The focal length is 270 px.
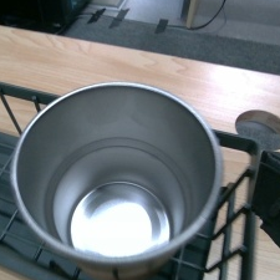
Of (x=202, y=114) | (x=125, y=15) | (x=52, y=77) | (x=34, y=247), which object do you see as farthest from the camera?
(x=125, y=15)

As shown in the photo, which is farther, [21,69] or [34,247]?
[21,69]

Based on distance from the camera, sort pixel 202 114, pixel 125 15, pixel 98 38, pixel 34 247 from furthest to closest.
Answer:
pixel 125 15 → pixel 98 38 → pixel 202 114 → pixel 34 247

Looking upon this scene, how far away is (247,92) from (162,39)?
116.2 cm

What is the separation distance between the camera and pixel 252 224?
108 millimetres

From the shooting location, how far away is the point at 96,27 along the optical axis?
1.43 meters

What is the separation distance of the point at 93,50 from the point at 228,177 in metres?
0.22

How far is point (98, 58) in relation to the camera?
1.103 ft

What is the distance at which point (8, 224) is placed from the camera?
18.8 centimetres

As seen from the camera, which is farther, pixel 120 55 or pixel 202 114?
pixel 120 55

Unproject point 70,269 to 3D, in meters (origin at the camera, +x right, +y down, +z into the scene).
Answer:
(-0.047, 0.088, 0.177)

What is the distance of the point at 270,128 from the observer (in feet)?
0.96

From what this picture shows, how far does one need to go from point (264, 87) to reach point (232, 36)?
120.9 centimetres

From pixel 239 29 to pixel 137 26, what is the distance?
0.51 m

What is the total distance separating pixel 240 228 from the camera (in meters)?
0.22

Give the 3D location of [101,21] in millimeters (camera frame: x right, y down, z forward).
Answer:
(-213, -645, 1464)

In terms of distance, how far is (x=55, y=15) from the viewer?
4.187 ft

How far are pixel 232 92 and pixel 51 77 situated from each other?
0.20 m

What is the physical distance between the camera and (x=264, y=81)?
317 mm

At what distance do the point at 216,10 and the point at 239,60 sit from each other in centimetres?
32.1

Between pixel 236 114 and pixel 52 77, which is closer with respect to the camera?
pixel 236 114

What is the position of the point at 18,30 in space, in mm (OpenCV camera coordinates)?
(-177, -159, 372)

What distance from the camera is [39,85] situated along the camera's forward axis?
0.31 meters
